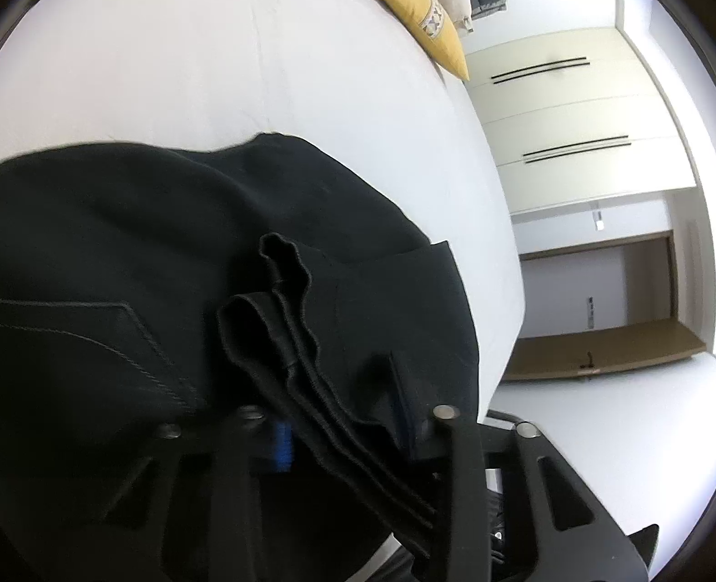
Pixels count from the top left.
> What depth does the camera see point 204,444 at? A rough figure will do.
0.06 m
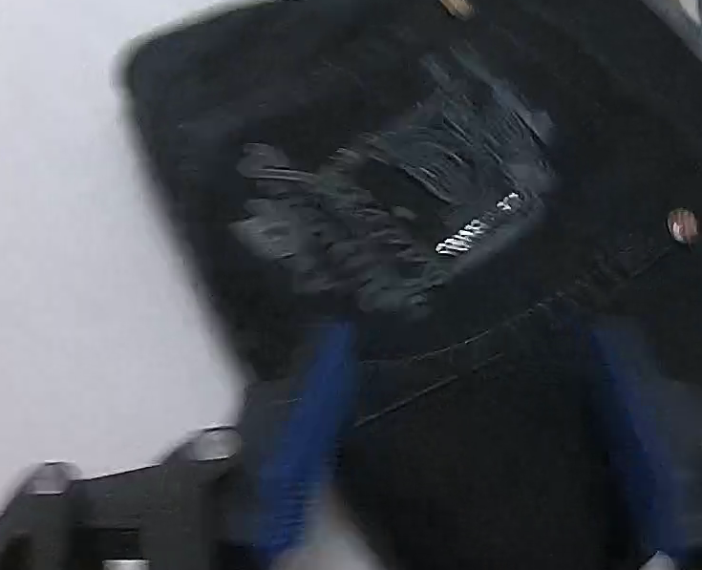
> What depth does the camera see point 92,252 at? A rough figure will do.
0.22 m
